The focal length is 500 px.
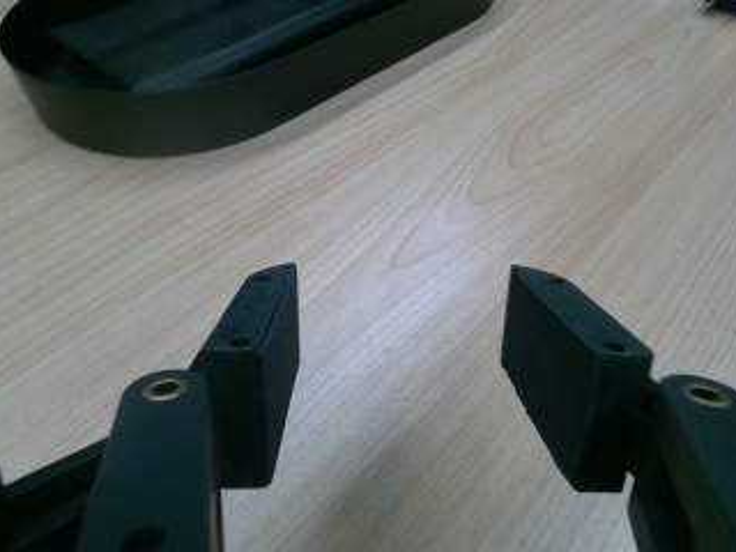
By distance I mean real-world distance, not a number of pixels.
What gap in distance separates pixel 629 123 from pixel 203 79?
0.637 ft

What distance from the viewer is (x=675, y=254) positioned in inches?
7.09

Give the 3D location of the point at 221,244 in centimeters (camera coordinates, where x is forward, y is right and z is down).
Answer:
(18.0, -5.3, -1.1)

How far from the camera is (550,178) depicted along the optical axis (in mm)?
205

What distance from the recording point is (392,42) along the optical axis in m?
0.25

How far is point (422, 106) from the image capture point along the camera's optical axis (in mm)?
238

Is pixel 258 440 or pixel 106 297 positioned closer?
pixel 258 440

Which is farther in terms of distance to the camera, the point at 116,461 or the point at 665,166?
the point at 665,166

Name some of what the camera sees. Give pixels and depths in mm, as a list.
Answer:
- black tray (212, 109): 201 mm

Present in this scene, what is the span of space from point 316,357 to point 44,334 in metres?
0.09

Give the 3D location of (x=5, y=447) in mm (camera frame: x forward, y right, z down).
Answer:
(131, -98, 46)

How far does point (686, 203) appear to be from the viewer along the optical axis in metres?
0.20

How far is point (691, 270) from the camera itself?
17.5 cm

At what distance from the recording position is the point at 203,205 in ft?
0.63

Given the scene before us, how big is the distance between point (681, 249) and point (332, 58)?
0.534 ft

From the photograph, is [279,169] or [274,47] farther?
[274,47]

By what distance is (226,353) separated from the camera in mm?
72

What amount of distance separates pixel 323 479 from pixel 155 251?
0.334 ft
